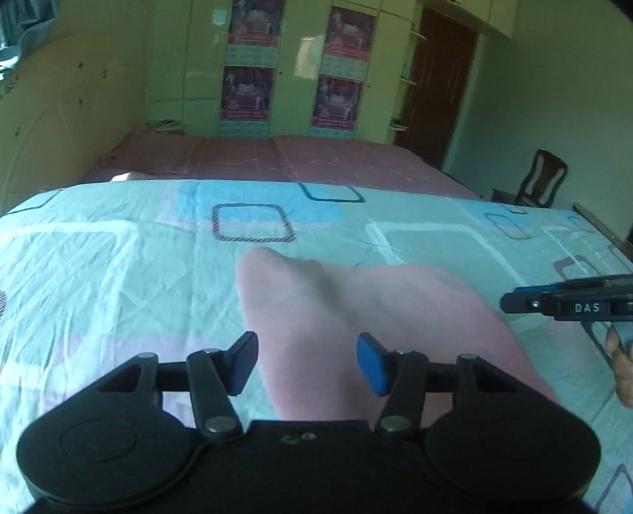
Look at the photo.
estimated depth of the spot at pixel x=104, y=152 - 1154 mm
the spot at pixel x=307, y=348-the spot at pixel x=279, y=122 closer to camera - the spot at pixel x=307, y=348
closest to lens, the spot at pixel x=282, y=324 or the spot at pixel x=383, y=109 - the spot at pixel x=282, y=324
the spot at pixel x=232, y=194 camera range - 470 mm
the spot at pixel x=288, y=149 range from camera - 1569 mm
